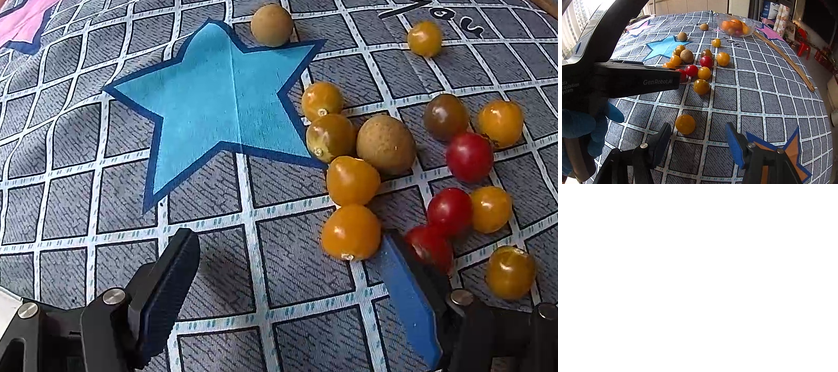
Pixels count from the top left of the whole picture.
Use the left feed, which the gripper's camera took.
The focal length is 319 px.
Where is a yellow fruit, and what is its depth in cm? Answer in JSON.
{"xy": [349, 232], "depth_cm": 11.0}
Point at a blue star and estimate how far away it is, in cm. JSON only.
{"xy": [221, 102], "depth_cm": 16.6}
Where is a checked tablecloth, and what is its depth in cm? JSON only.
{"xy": [76, 159], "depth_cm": 15.3}
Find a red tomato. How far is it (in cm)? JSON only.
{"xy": [429, 246], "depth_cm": 10.4}
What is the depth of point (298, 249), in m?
0.123
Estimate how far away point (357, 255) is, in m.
0.109
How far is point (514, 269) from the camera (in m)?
0.094
